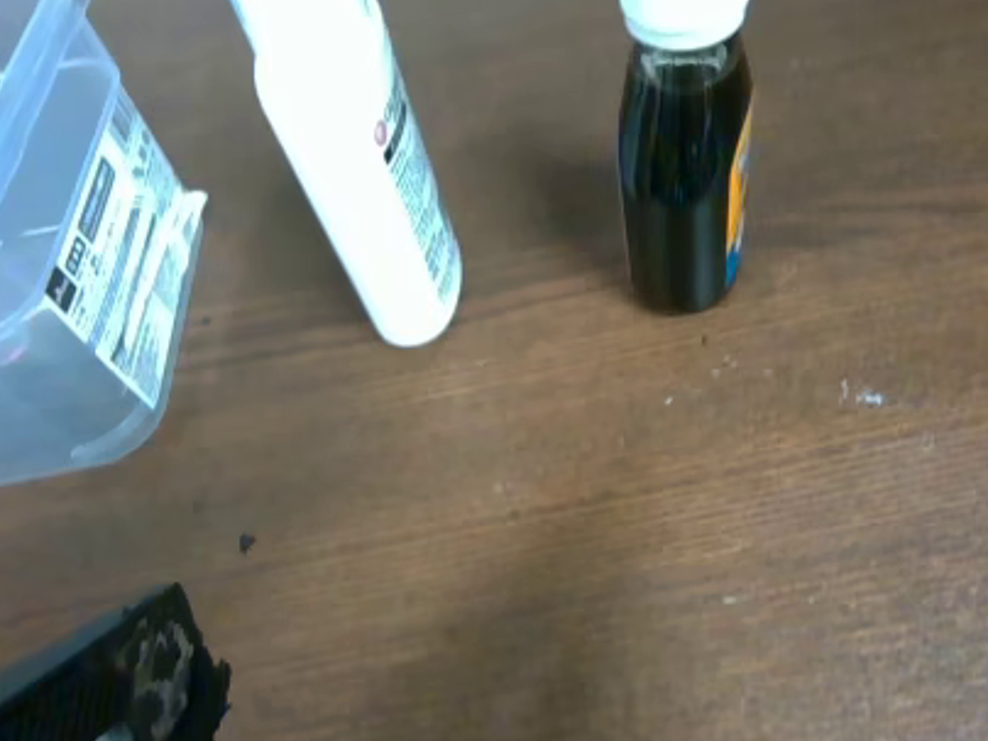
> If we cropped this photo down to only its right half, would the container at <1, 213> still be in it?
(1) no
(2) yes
(1) no
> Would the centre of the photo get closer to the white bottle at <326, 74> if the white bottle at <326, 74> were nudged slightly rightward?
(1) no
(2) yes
(2) yes
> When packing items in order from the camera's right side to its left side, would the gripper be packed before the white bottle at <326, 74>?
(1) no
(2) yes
(2) yes
